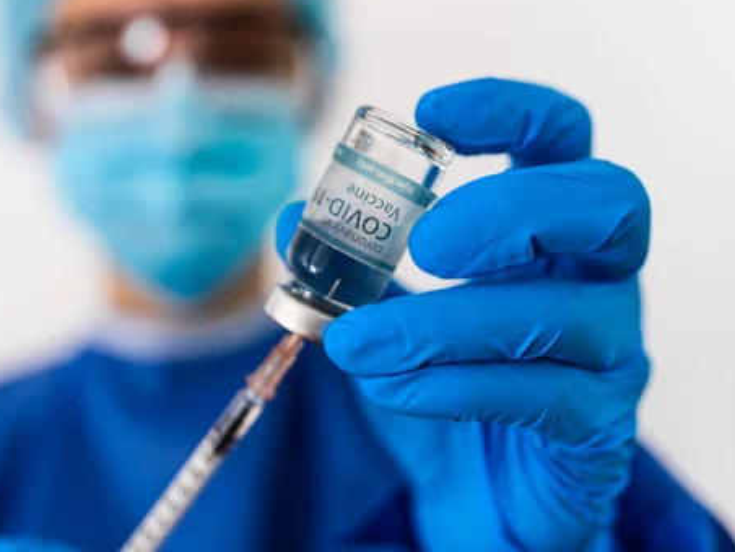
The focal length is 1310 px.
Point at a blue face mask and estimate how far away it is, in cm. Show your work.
Location: (178, 175)
Edge pixels: (60, 181), (295, 165)
Size in the image = √((295 - 60)² + (181 - 165)²) = 236 px
True size ≈ 12.6 cm
Distance from the camera = focal length · true size / size in the image = 1310 · 12.6 / 236 = 69.9 cm
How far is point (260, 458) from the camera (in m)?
0.68
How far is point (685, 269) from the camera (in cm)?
68.5
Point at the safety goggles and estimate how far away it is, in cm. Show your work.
Location: (166, 48)
Edge pixels: (36, 70), (309, 38)
Size in the image = √((309 - 36)² + (70 - 38)²) = 275 px
True size ≈ 15.0 cm
Distance from the camera = focal length · true size / size in the image = 1310 · 15.0 / 275 = 71.5 cm
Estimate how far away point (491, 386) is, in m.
0.49
